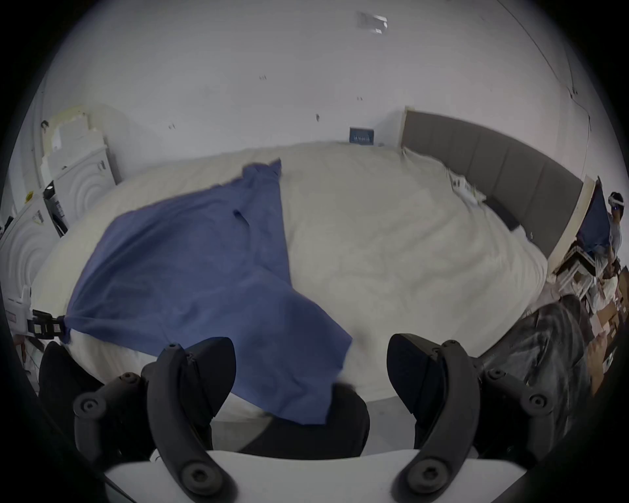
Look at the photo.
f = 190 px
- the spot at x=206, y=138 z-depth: 93.9 centimetres.
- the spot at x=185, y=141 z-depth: 91.3 centimetres.
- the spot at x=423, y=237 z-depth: 33.8 centimetres.
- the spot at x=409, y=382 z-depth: 7.1 centimetres.
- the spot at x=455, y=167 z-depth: 64.5 centimetres.
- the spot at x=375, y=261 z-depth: 28.9 centimetres.
